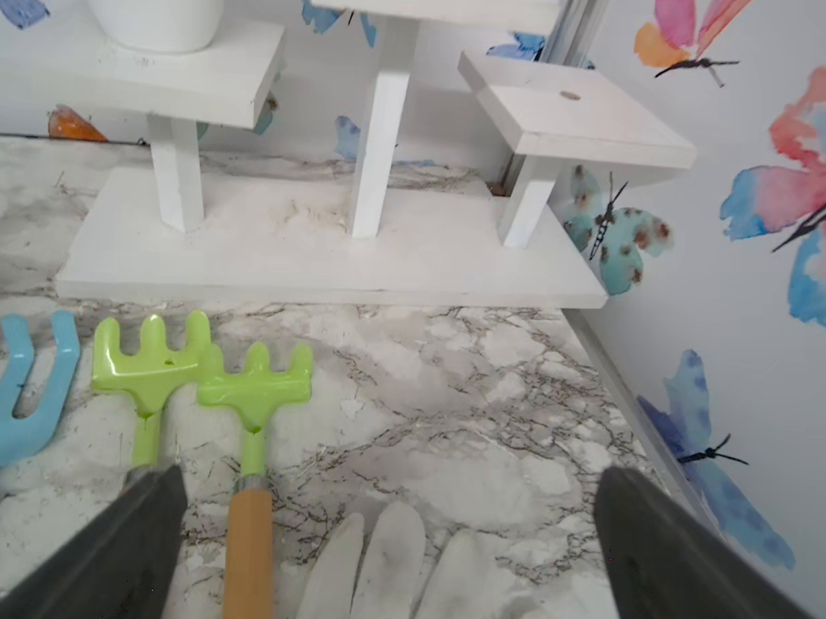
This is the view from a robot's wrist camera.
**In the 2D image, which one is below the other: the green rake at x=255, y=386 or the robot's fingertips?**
The robot's fingertips.

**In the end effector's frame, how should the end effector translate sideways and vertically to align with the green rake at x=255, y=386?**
8.2 cm to the left and 12.2 cm down.

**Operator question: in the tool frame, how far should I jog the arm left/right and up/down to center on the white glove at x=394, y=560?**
0.8 cm to the right and 16.3 cm down.

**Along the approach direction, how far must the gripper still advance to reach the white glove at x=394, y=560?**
8.3 cm.

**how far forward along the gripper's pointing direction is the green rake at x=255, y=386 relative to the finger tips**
16.2 cm.

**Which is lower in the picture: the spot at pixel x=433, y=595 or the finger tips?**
The spot at pixel x=433, y=595.

